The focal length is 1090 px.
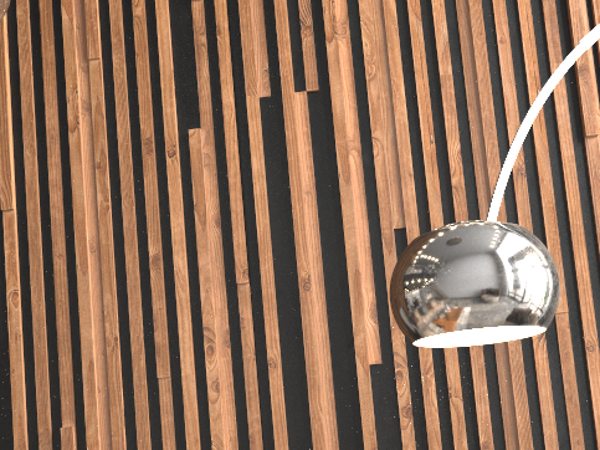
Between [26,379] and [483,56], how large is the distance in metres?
1.93

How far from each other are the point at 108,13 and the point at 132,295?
1040mm

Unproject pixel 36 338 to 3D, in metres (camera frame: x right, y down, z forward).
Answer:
(-0.91, 0.39, 3.73)

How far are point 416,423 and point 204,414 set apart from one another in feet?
2.35

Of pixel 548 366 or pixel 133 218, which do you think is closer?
pixel 548 366

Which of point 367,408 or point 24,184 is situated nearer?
point 367,408

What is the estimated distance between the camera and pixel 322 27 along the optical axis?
3.94 m

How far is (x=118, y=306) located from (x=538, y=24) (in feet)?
5.77

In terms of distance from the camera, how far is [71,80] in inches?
155

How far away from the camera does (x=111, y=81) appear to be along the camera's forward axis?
3.95 m

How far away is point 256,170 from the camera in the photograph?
3.80 meters

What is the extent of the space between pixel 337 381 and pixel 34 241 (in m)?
1.17

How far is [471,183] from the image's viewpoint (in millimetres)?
3761

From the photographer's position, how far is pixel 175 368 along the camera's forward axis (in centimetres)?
369

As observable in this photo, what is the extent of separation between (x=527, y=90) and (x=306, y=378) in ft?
4.12

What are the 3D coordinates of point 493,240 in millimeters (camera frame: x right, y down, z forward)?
(345, 29, 1941)

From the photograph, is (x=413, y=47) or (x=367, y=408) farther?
(x=413, y=47)

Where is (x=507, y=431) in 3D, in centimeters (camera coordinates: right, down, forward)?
(69, 68, 354)

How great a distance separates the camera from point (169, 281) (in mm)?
3761

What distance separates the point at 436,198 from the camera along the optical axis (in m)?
3.73

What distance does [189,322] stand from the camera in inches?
145
